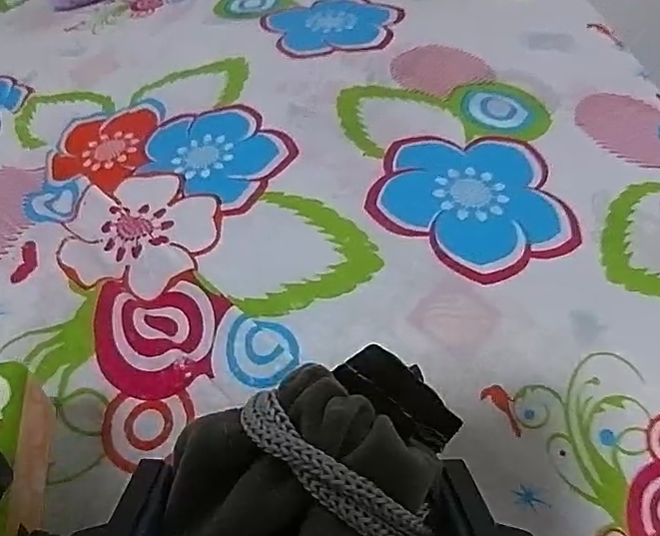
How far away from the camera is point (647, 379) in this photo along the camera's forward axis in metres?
0.170

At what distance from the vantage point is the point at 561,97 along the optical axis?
0.919 ft

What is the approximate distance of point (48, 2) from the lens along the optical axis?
17.48 inches

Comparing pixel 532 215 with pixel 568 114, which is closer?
pixel 532 215

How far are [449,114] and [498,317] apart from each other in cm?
11.7

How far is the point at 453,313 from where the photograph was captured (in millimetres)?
191

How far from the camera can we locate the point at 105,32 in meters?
0.372

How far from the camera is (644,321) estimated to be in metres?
0.185

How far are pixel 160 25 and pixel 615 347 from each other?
12.97 inches

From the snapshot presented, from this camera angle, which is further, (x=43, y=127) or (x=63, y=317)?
(x=43, y=127)

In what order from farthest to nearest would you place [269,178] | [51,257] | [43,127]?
[43,127] > [269,178] > [51,257]

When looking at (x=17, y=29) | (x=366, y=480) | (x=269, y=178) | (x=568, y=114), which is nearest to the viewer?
(x=366, y=480)

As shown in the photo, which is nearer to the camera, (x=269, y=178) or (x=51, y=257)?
(x=51, y=257)

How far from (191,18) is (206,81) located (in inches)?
3.71

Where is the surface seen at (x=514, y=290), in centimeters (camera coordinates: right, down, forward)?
(6.1, 0.7, 19.7)

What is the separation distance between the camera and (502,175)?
238mm

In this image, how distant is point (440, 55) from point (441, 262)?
0.154 m

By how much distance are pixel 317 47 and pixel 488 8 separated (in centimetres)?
12.2

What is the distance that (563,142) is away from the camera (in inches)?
10.01

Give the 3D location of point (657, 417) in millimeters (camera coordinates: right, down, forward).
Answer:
(98, 42, 160)

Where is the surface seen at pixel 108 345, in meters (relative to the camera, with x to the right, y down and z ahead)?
(-0.072, 0.025, 0.190)

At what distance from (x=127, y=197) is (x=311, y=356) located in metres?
0.113

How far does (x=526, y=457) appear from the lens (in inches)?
6.14
